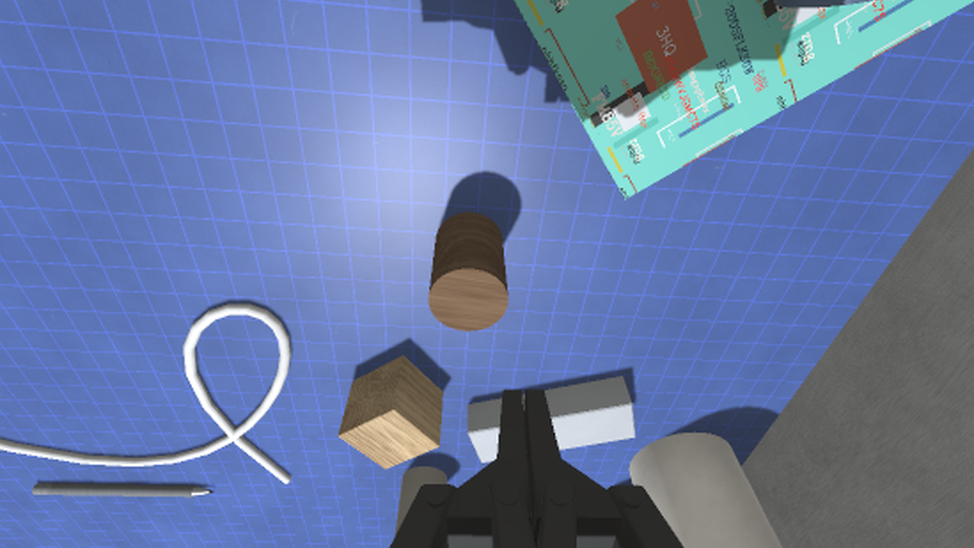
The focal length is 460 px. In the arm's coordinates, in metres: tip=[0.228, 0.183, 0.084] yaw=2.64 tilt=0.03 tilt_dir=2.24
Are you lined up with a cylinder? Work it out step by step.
Cylinder: at (469, 274)
Spot straight below the gripper: (500, 203)
Gap right in the picture ≈ -0.016 m
Gap up in the picture ≈ -0.006 m
Picture right, in the arm's axes = (cos(yaw), sin(yaw)) = (cos(2.64), sin(2.64)) = (-0.877, 0.481)
Picture up, in the arm's axes = (-sin(yaw), cos(yaw)) = (-0.481, -0.877)
Move = gap right × picture right + gap up × picture up = -0.016 × (-0.877, 0.481) + (-0.006) × (-0.481, -0.877) = (0.017, -0.002) m
Goal = tip + move = (0.228, 0.183) + (0.017, -0.002) = (0.245, 0.181) m
Distance to move = √(0.017² + (-0.002)²) = 0.017 m
Lined up (within 0.02 m)? 0.017 < 0.02, so yes
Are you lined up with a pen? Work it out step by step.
Pen: at (119, 490)
Spot straight below the gripper: (500, 203)
Gap right in the picture ≈ -0.298 m
Gap up in the picture ≈ -0.242 m
Picture right, in the arm's axes = (cos(yaw), sin(yaw)) = (cos(2.64), sin(2.64)) = (-0.877, 0.481)
Picture up, in the arm's axes = (-sin(yaw), cos(yaw)) = (-0.481, -0.877)
Move = gap right × picture right + gap up × picture up = -0.298 × (-0.877, 0.481) + (-0.242) × (-0.481, -0.877) = (0.378, 0.069) m
Goal = tip + move = (0.228, 0.183) + (0.378, 0.069) = (0.606, 0.252) m
Distance to move = √(0.378² + 0.069²) = 0.384 m
Lined up (within 0.02 m)? 0.384 ≥ 0.02, so no
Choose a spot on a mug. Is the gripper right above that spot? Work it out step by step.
Mug: at (715, 518)
Spot straight below the gripper: (500, 203)
Gap right in the picture ≈ 0.138 m
Gap up in the picture ≈ -0.191 m
Picture right, in the arm's axes = (cos(yaw), sin(yaw)) = (cos(2.64), sin(2.64)) = (-0.877, 0.481)
Picture up, in the arm's axes = (-sin(yaw), cos(yaw)) = (-0.481, -0.877)
Move = gap right × picture right + gap up × picture up = 0.138 × (-0.877, 0.481) + (-0.191) × (-0.481, -0.877) = (-0.029, 0.234) m
Goal = tip + move = (0.228, 0.183) + (-0.029, 0.234) = (0.199, 0.417) m
Distance to move = √((-0.029)² + 0.234²) = 0.236 m
Lined up (within 0.02 m)? 0.236 ≥ 0.02, so no
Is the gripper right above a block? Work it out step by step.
Block: at (392, 414)
Spot straight below the gripper: (500, 203)
Gap right in the picture ≈ -0.061 m
Gap up in the picture ≈ -0.107 m
Picture right, in the arm's axes = (cos(yaw), sin(yaw)) = (cos(2.64), sin(2.64)) = (-0.877, 0.481)
Picture up, in the arm's axes = (-sin(yaw), cos(yaw)) = (-0.481, -0.877)
Move = gap right × picture right + gap up × picture up = -0.061 × (-0.877, 0.481) + (-0.107) × (-0.481, -0.877) = (0.105, 0.064) m
Goal = tip + move = (0.228, 0.183) + (0.105, 0.064) = (0.333, 0.247) m
Distance to move = √(0.105² + 0.064²) = 0.123 m
Lined up (within 0.02 m)? 0.123 ≥ 0.02, so no
